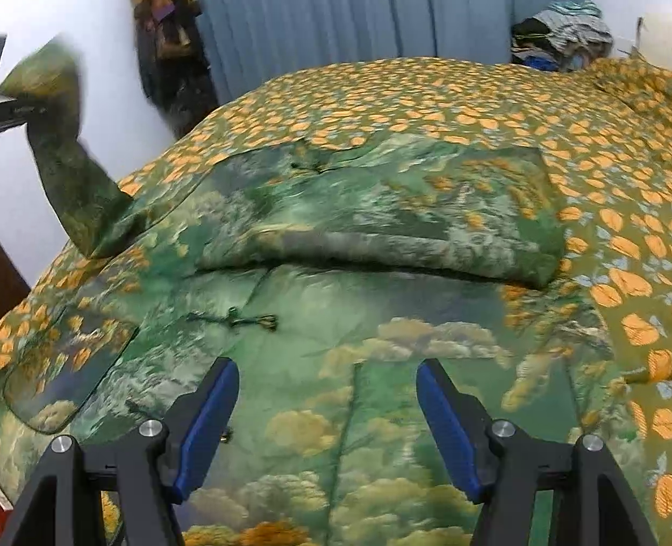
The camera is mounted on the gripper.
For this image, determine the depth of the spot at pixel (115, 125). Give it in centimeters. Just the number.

165.0

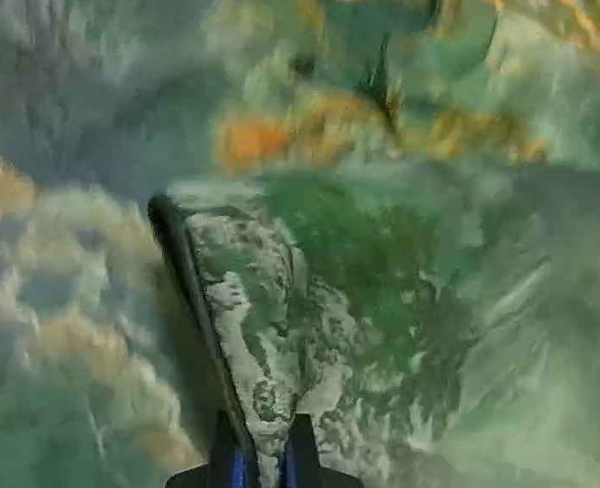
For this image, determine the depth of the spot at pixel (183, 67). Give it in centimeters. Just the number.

18.1

